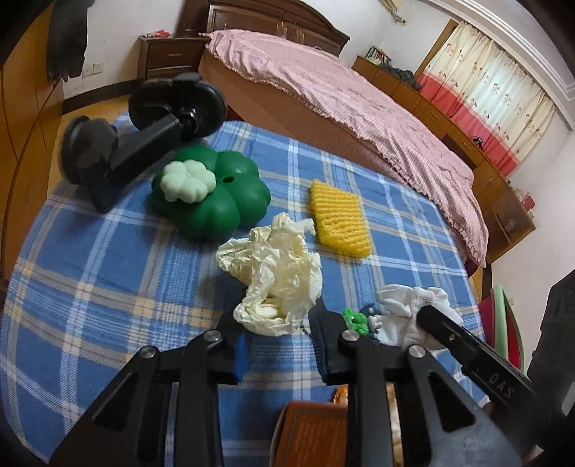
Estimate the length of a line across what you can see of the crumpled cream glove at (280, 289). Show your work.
Actual size ≈ 5.3 cm
Edges: (259, 226), (294, 332)
Size in pixels = √((294 - 259)² + (332 - 226)²) = 112 px
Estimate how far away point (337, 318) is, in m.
0.090
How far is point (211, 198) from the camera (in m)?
0.142
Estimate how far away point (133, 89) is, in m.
1.125
